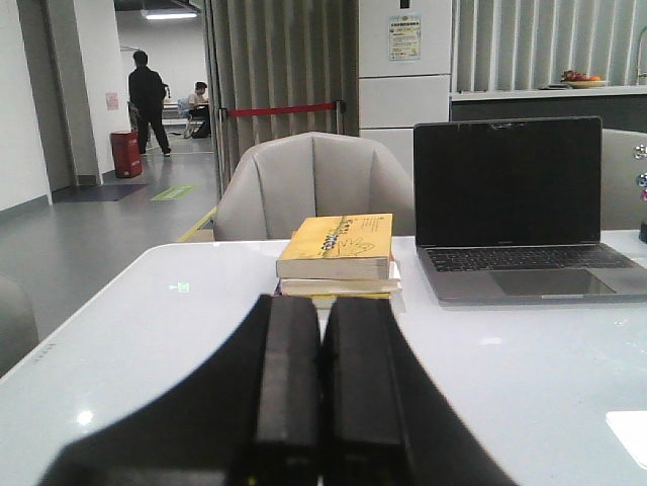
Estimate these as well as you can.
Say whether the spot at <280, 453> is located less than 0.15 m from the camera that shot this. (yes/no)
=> Yes
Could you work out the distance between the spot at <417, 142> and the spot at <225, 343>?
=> 0.758 m
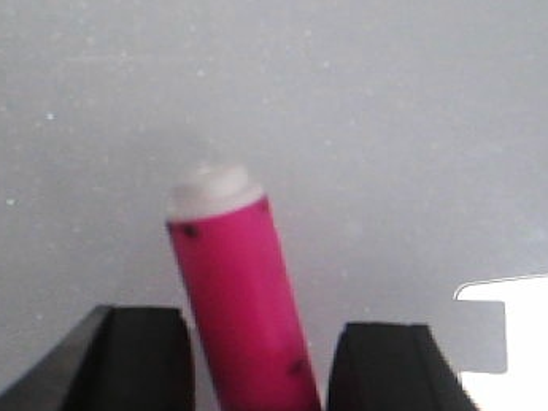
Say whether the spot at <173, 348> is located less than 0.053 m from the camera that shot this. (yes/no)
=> No
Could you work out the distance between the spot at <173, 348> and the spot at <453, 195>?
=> 0.063 m
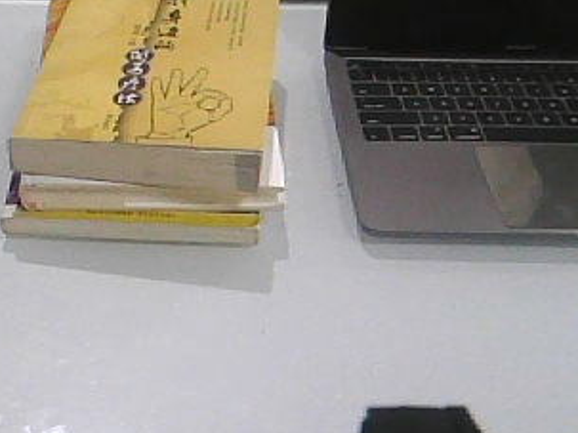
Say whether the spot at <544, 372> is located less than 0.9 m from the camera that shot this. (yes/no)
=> Yes
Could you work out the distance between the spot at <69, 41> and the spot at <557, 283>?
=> 0.336 m
